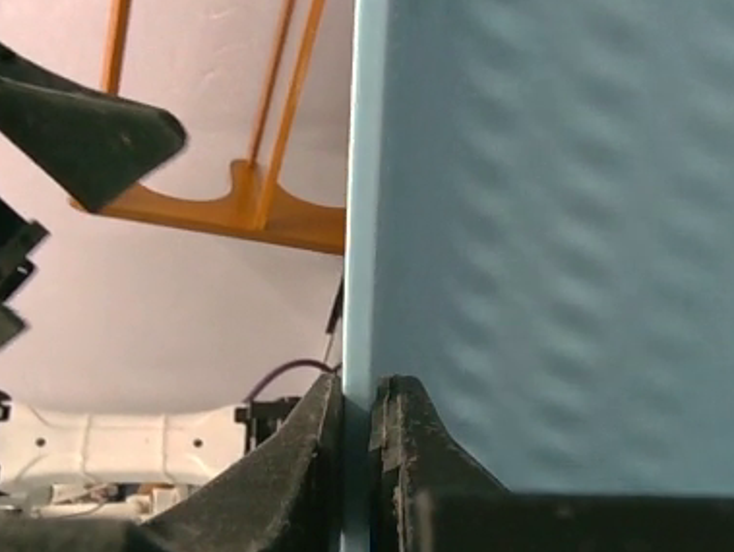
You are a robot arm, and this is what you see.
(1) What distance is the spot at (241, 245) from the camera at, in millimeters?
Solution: About 876mm
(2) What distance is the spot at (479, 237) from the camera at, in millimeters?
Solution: About 206mm
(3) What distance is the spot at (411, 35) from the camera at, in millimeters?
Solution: About 185mm
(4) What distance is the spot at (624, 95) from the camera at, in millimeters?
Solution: About 196mm
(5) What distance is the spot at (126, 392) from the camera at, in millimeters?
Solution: About 940mm
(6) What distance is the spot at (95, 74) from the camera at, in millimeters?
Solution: About 773mm
